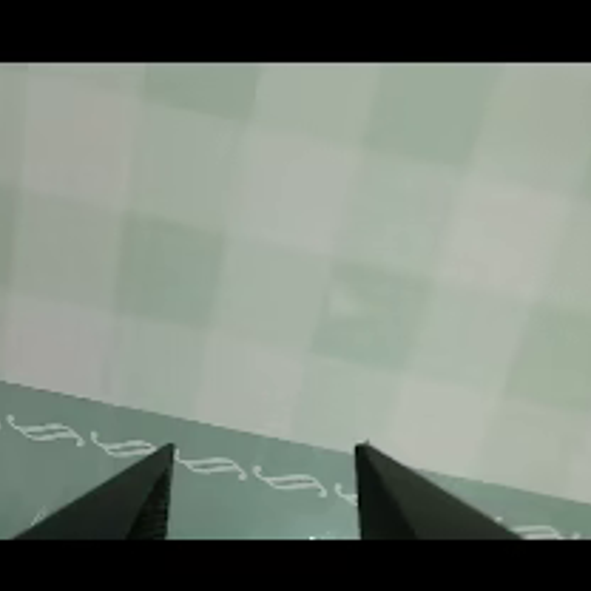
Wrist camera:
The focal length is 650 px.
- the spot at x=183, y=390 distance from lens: 273 mm
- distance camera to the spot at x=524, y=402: 276 mm
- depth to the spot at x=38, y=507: 285 mm
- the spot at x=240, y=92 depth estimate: 243 mm
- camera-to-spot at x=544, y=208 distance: 256 mm
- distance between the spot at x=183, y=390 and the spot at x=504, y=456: 141 mm
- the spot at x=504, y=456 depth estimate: 282 mm
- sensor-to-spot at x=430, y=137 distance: 249 mm
